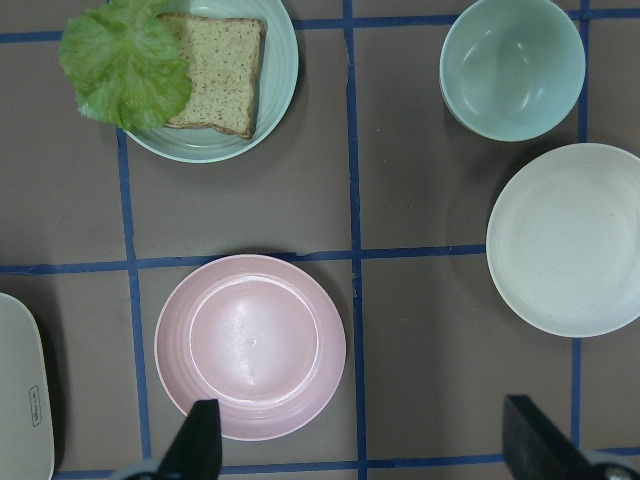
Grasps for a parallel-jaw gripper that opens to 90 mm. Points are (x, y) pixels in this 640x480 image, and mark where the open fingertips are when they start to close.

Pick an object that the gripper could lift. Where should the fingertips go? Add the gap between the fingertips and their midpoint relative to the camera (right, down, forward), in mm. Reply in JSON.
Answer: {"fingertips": [[149, 381], [202, 360]], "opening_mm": 64, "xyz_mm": [-161, 142, 510]}

